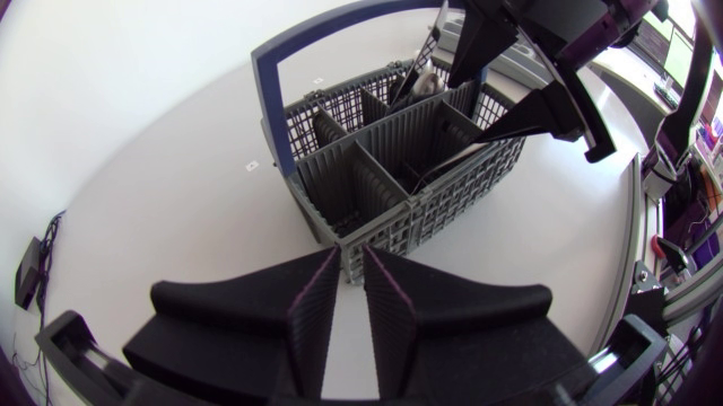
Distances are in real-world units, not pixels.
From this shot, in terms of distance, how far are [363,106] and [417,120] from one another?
0.07m

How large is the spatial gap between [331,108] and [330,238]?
149 millimetres

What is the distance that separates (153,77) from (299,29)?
57.8 cm

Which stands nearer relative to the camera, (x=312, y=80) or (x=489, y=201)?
(x=489, y=201)

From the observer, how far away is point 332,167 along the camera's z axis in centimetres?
20.5

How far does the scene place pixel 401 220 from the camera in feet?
0.53

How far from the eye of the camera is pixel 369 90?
26.0 cm

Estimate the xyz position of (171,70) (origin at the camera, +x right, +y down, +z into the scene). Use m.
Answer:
(-0.438, -0.277, 0.466)

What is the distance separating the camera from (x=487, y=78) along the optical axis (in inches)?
17.70

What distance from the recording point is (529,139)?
33.7 centimetres

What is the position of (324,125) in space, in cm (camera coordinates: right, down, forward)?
(-2.5, -5.5, 23.5)

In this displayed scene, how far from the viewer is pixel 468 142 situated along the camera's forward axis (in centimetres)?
21.8

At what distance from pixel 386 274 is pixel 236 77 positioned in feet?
2.09

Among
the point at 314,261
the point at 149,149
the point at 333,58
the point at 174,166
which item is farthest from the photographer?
the point at 333,58

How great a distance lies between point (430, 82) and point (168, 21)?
59.1 centimetres

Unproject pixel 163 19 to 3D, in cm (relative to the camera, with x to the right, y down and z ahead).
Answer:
(-42.9, -37.6, 37.3)

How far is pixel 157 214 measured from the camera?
1.039ft

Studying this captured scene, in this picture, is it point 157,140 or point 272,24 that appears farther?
point 272,24

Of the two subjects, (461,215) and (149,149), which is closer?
(461,215)

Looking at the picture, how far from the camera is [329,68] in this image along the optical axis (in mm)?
511

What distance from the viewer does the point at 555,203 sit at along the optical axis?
26.4 centimetres

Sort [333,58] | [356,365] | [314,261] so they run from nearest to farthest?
[314,261], [356,365], [333,58]

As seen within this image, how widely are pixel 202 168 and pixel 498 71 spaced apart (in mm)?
618
